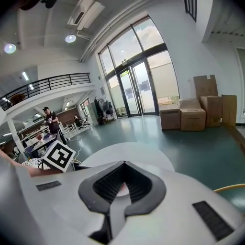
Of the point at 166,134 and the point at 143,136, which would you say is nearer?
the point at 166,134

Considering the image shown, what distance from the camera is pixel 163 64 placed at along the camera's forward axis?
6.477 feet

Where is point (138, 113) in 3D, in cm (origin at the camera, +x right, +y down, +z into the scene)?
(75.3, -45.6, 345.3)

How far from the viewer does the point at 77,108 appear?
7115mm

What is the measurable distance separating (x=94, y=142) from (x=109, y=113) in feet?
6.379

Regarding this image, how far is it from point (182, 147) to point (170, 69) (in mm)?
2536

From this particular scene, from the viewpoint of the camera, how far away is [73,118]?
6.758 m

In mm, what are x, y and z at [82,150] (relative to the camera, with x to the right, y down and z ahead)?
(-1157, 782, 1869)

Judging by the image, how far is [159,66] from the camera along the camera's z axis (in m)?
2.088

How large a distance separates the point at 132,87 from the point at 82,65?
153.29 inches

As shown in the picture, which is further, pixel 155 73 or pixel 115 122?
pixel 115 122

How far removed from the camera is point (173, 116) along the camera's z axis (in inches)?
55.05

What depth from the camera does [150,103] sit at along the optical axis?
2922mm

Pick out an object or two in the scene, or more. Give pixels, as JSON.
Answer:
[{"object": "table", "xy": [129, 147]}]

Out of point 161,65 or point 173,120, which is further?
point 161,65

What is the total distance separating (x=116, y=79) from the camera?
3.504 metres

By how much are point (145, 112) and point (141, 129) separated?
1.409 metres

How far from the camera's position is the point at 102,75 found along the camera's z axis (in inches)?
146.41
